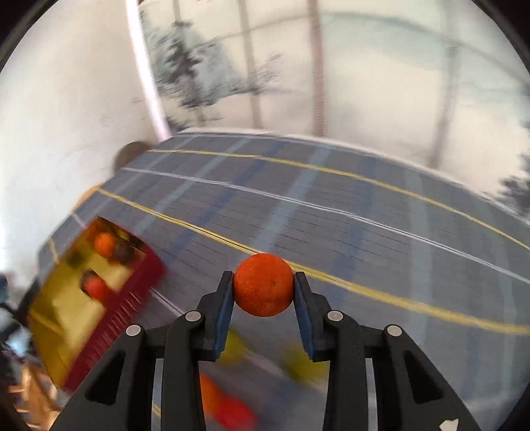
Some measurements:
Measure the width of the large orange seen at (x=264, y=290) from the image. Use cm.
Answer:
3.3 centimeters
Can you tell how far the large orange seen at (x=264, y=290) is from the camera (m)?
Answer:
0.101 meters
